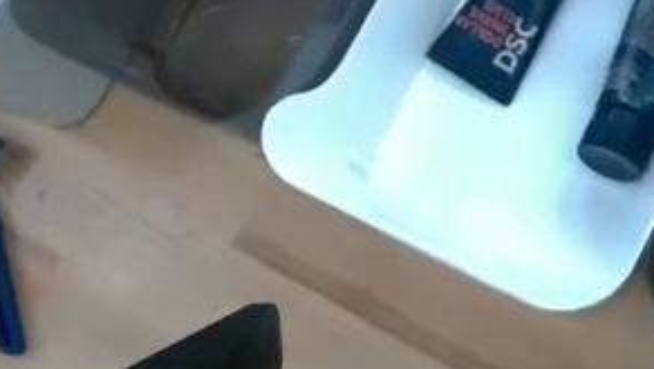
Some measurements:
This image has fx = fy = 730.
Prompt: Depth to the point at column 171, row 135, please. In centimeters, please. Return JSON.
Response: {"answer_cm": 39}

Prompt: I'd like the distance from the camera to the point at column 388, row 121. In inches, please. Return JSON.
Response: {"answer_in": 13}

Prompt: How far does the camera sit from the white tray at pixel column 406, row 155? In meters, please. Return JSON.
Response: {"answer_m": 0.33}

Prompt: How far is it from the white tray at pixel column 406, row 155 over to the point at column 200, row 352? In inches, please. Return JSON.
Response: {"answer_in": 10}

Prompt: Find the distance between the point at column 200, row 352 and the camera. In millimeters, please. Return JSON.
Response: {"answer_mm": 90}

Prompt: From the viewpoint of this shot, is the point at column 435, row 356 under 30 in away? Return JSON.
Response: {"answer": true}

